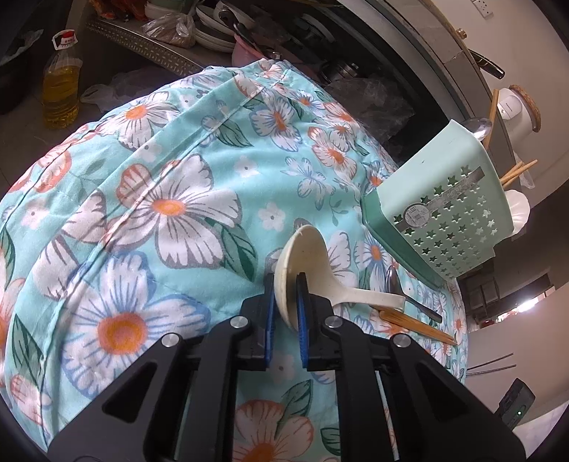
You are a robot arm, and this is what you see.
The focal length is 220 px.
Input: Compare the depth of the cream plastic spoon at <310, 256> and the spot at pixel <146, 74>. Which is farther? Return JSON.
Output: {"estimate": "spot at pixel <146, 74>"}
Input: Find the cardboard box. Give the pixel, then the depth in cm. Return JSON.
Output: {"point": null, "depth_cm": null}
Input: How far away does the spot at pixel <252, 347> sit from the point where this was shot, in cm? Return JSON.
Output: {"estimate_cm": 6.9}
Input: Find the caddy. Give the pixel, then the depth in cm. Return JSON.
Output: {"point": [448, 216], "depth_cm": 17.1}
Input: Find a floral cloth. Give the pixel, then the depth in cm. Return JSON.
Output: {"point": [158, 212], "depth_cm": 9.6}
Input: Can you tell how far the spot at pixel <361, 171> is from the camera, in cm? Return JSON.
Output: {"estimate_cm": 23.9}
